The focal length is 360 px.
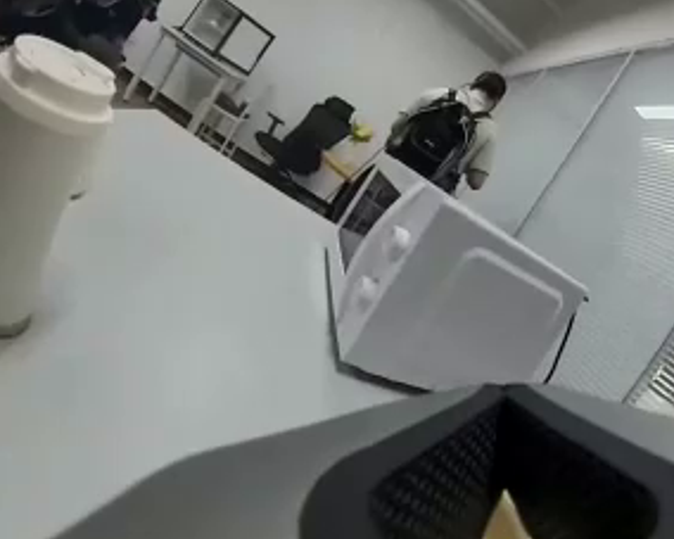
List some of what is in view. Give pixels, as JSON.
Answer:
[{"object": "bowl", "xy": [506, 537]}]

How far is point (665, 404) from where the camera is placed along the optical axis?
70.8cm

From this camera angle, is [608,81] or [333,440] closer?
[333,440]

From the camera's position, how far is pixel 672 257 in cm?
81.2

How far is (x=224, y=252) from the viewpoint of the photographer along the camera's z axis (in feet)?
1.874

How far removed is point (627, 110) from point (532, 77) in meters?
1.530

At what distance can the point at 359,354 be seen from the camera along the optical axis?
0.450m

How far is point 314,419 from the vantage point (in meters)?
0.374

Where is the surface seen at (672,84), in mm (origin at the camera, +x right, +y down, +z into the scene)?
(1505, -863, 1007)

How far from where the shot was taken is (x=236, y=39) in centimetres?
291.8

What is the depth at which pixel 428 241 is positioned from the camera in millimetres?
394

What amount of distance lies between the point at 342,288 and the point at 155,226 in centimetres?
27.4

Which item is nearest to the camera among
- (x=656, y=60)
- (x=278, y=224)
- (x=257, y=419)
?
(x=257, y=419)

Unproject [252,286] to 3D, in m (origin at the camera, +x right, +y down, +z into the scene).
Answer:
(-0.119, 0.024, 0.538)

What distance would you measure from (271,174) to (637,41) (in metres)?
3.244

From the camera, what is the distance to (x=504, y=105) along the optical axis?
108.86 inches

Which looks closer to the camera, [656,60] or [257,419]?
[257,419]

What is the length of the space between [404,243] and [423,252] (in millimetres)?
25
